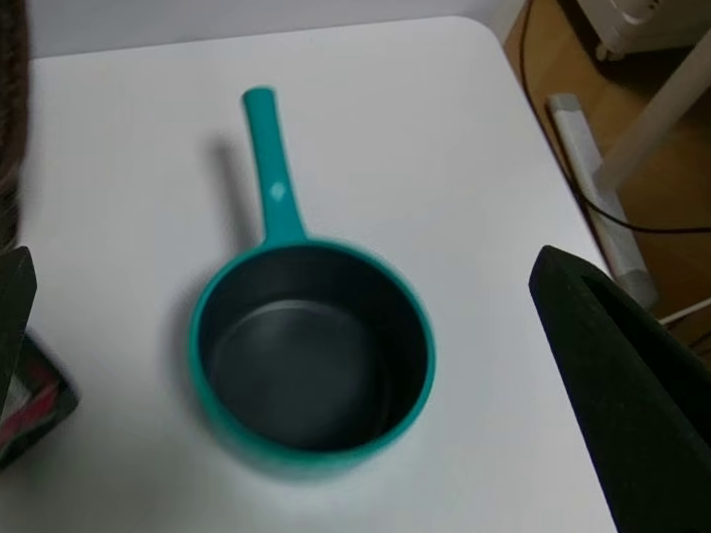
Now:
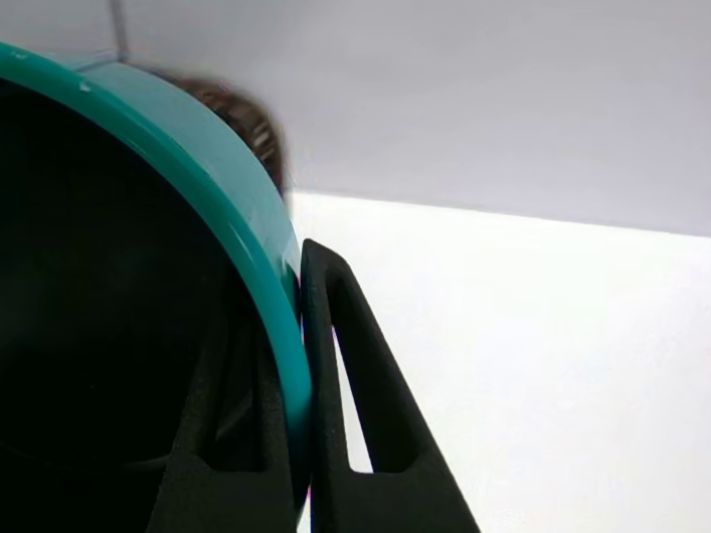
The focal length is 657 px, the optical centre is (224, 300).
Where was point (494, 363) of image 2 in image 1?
hidden
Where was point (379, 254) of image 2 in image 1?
[142, 92]
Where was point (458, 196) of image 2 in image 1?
[198, 36]
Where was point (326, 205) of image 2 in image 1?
[91, 68]
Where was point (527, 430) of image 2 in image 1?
hidden
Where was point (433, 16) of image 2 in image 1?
out of view
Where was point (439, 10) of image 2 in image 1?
out of view
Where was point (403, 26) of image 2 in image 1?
out of view
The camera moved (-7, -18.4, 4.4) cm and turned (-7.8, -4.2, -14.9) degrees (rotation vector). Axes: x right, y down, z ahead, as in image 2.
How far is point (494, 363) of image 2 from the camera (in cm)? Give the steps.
In image 1: hidden, so can't triangulate
Estimated depth ≈ 37.3 cm
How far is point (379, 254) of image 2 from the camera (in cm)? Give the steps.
In image 1: (142, 92)
Lens distortion: small
With the camera's turn undone = (142, 92) rotated by (7.8, 4.2, 14.9) degrees = (258, -18)
Parallax in y = -18 - 254 = -272 px
Pixels from centre = -18 - 300 = -318 px
Depth = (focal length · move down - pixels from centre · move ahead) / parallax = (657 · (-18.4) - (-318) · 4.4) / (-272) = (-12088.8 - (-1399.2)) / (-272) = -10689.6 / (-272) = 39.3 cm
